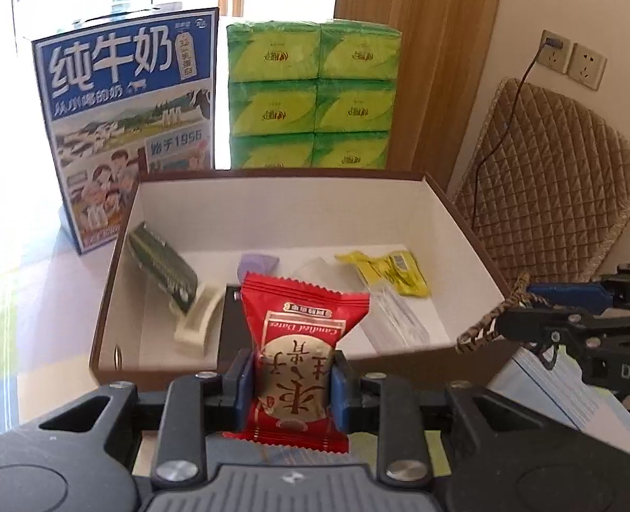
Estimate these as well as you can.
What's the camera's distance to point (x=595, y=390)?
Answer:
Relative to the camera, point (x=595, y=390) sits at a depth of 38.2 cm.
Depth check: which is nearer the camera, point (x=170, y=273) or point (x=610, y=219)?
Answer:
Checking point (x=170, y=273) against point (x=610, y=219), the one with less depth is point (x=170, y=273).
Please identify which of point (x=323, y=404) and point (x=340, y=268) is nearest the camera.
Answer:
Of point (x=323, y=404) and point (x=340, y=268), the one in front from the camera's view is point (x=323, y=404).
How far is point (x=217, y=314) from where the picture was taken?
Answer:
The image puts point (x=217, y=314) at a depth of 40.3 cm.
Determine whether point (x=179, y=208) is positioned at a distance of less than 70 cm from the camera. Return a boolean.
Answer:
true
